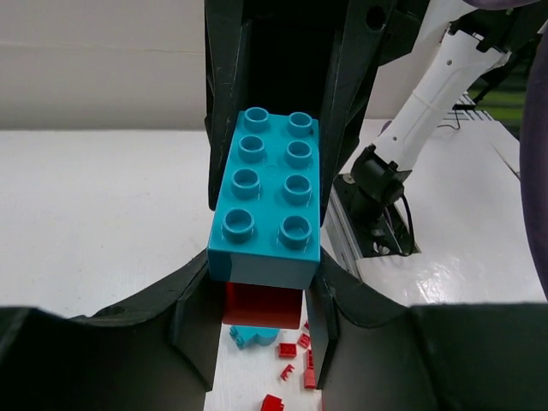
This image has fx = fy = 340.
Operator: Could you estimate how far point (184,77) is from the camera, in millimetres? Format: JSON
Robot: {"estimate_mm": 683}
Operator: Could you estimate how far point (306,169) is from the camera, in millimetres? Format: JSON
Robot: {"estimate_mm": 113}
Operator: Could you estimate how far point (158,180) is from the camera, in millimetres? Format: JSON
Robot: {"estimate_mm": 621}
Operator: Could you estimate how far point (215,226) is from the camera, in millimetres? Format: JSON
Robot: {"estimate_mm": 99}
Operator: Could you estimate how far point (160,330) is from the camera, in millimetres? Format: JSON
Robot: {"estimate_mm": 67}
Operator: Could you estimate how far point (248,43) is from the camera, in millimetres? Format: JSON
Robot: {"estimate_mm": 130}
